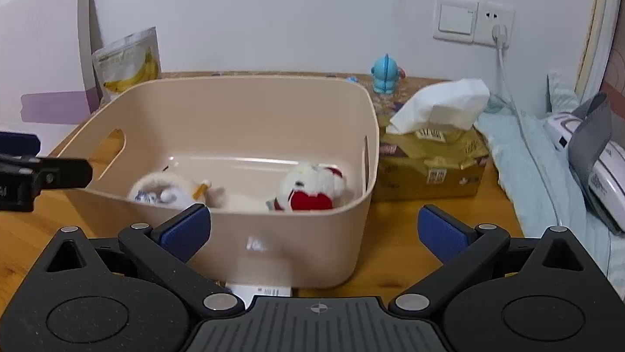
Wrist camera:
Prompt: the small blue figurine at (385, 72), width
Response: 5 centimetres

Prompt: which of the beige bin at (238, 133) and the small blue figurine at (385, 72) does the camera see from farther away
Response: the small blue figurine

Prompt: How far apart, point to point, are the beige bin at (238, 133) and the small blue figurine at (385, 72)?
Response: 29 centimetres

